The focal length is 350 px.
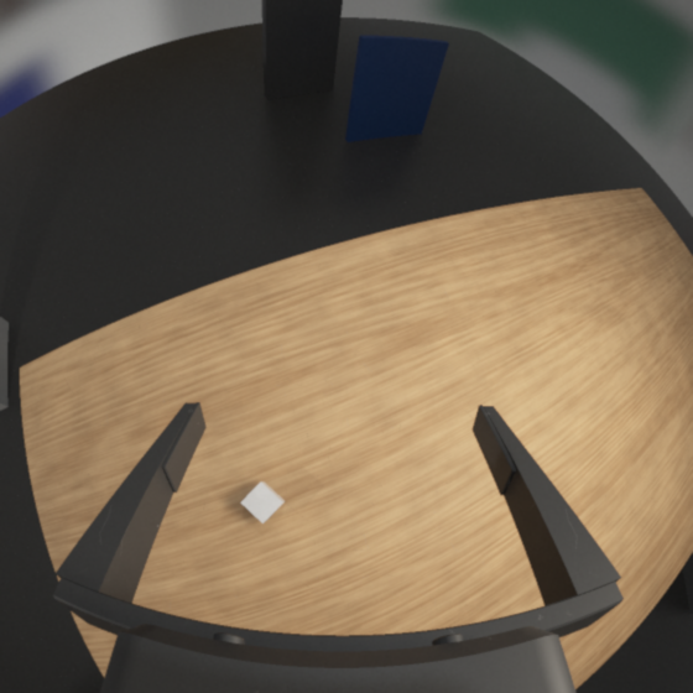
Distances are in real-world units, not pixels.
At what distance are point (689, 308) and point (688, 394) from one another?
0.26 m

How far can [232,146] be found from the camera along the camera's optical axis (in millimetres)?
1576

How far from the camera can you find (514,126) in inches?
80.41

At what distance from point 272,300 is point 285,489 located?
22.5 centimetres

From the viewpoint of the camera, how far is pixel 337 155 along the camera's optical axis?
5.261ft

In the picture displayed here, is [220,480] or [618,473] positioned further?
[618,473]

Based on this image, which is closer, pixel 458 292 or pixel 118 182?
pixel 458 292

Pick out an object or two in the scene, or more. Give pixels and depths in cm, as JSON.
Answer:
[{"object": "block", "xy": [262, 501], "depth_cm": 30.1}]

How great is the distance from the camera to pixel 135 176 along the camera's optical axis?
144.7 centimetres

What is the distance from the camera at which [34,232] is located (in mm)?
1261

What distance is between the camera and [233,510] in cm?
32.0

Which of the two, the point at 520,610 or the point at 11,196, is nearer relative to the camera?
the point at 520,610

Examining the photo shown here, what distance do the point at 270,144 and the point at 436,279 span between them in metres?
1.60

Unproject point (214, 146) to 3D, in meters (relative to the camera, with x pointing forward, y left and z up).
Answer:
(1.570, 0.717, 1.087)

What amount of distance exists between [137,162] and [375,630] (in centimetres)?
215.7

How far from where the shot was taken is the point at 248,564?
29.8 centimetres

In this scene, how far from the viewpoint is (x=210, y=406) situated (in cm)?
36.1

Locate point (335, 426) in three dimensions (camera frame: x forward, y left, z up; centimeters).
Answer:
(36.8, 1.1, -8.6)
